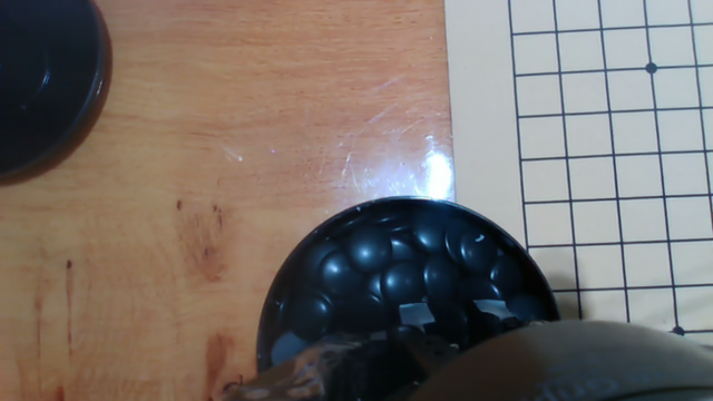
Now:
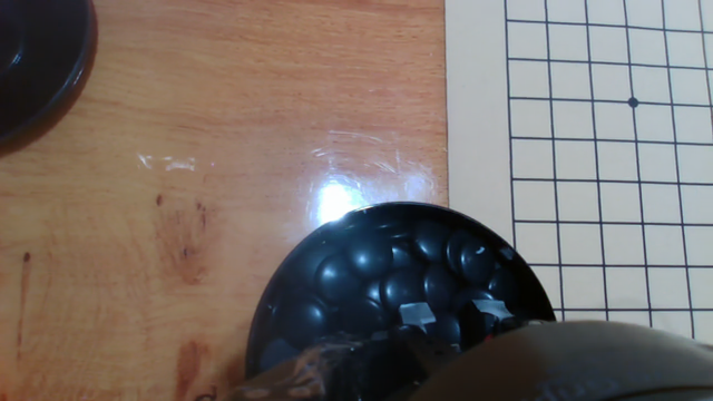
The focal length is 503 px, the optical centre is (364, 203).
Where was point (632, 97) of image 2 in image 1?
[650, 62]
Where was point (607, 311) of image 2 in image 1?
[626, 289]
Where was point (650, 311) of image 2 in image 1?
[673, 287]
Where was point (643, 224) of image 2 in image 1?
[665, 197]
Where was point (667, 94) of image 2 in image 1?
[691, 55]
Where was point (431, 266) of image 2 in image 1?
[432, 257]
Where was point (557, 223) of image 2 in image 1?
[570, 202]
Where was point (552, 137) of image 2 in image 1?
[562, 113]
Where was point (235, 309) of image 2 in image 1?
[255, 302]
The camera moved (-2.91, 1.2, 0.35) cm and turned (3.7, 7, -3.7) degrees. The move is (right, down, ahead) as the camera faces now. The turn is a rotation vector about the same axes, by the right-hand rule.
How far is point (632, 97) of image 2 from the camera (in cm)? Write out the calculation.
In image 1: (650, 62)
Lens distortion: small
Corrected for the turn = (650, 62) rotated by (-3.7, -7, 3.7) degrees = (577, 119)
Disparity in x = 577 - 632 = -55 px
Pixels from centre = 577 - 364 = 213 px
Depth = (focal length * move right - pixels from centre * move ahead) / disparity = (503 * (-2.91) - 213 * 0.35) / (-55) = (-1463.73 - 74.55) / (-55) = -1538.28 / (-55) = 28.0 cm
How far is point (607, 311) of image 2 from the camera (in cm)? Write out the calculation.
In image 1: (626, 289)
Lens distortion: small
Corrected for the turn = (626, 289) rotated by (-3.7, -7, 3.7) degrees = (548, 332)
Disparity in x = 548 - 607 = -59 px
Pixels from centre = 548 - 364 = 184 px
Depth = (focal length * move right - pixels from centre * move ahead) / disparity = (503 * (-2.91) - 184 * 0.35) / (-59) = (-1463.73 - 64.4) / (-59) = -1528.13 / (-59) = 25.9 cm
